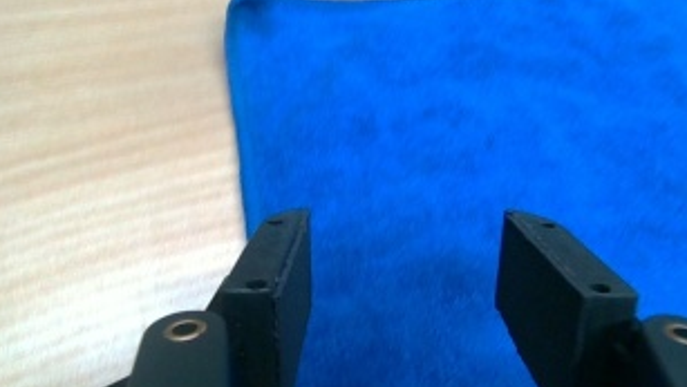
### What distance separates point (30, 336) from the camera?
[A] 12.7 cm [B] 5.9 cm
[A]

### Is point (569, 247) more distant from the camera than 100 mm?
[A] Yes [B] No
[B]

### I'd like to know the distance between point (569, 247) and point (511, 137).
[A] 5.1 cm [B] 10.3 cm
[B]

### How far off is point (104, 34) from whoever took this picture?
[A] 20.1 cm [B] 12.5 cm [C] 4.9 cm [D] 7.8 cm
[A]

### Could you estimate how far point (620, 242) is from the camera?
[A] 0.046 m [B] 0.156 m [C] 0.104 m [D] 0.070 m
[B]

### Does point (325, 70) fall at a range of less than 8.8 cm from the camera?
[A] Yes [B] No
[B]

